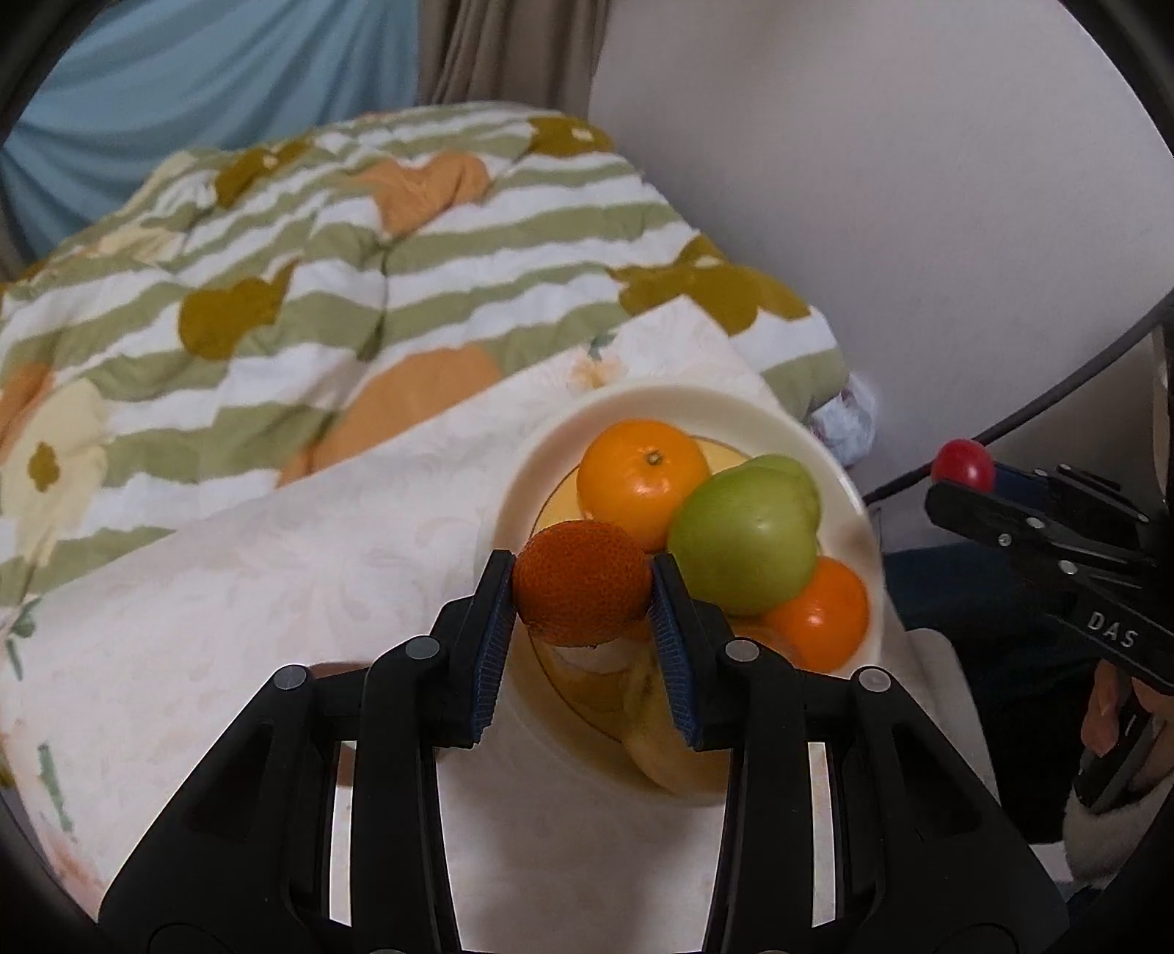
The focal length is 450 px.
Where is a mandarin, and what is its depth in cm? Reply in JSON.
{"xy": [580, 574], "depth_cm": 9.9}
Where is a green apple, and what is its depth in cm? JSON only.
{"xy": [743, 544], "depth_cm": 13.4}
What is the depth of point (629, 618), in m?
0.102
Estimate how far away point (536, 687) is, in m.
0.155
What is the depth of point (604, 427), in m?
0.212
